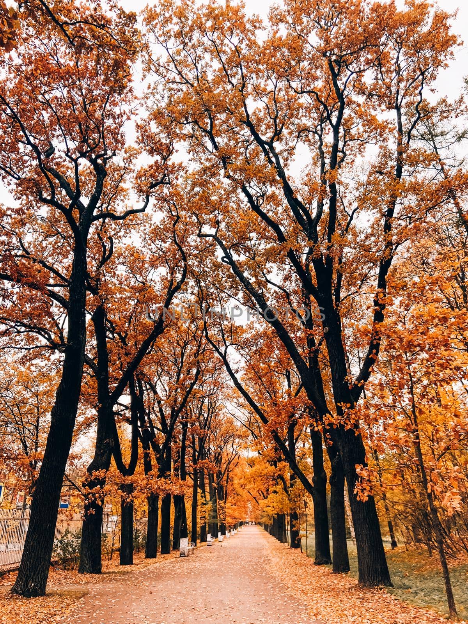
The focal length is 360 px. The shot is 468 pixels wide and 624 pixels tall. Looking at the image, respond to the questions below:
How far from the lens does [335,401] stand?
948 centimetres

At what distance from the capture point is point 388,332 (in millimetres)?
5812

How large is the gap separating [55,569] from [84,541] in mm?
5462

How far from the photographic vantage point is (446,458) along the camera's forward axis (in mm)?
11461

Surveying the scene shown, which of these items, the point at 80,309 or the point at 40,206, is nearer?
the point at 80,309

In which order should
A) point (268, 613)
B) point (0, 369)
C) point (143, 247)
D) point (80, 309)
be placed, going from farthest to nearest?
point (0, 369) > point (143, 247) > point (80, 309) > point (268, 613)

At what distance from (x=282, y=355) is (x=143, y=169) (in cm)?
870

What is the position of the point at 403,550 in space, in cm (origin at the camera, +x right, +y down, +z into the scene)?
(769, 1084, 1650)

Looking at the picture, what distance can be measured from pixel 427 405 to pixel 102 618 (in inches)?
284

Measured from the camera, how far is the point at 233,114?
10.5 metres

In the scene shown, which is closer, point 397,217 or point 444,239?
point 397,217

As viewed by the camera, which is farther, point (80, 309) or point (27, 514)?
point (27, 514)

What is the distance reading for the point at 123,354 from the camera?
43.1ft

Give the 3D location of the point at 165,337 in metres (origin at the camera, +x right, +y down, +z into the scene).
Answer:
(-3.14, 1.17, 16.61)

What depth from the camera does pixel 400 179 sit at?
32.3ft

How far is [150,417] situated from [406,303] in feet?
51.2

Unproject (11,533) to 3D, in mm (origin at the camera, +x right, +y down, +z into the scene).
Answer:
(-8741, 8680, 14266)

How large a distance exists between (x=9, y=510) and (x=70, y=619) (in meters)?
10.7

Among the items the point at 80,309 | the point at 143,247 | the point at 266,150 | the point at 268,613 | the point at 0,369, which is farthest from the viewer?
the point at 0,369

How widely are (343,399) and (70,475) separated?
27.5m

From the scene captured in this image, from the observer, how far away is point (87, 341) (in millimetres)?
15219

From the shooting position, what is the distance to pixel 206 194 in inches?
455

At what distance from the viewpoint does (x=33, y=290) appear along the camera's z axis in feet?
32.6
